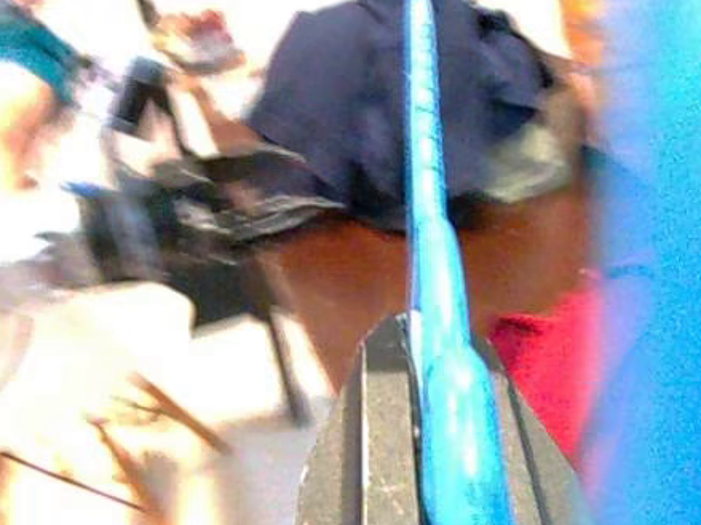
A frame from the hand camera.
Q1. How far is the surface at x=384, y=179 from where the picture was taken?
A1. 64.7 cm

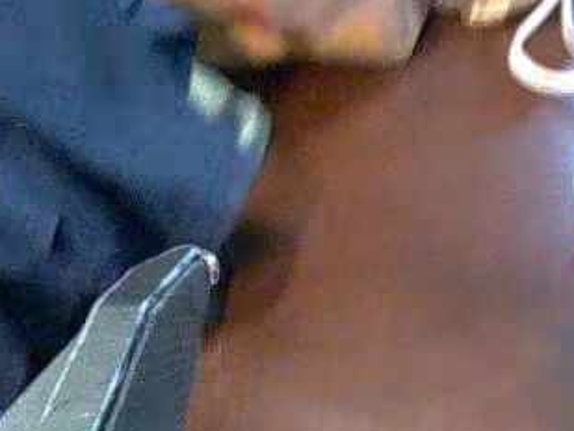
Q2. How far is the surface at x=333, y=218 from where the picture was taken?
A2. 42.4 cm

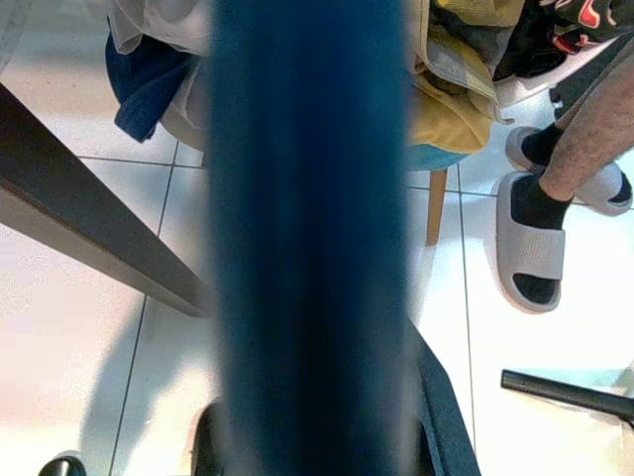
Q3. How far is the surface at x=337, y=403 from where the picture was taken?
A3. 6.1 cm

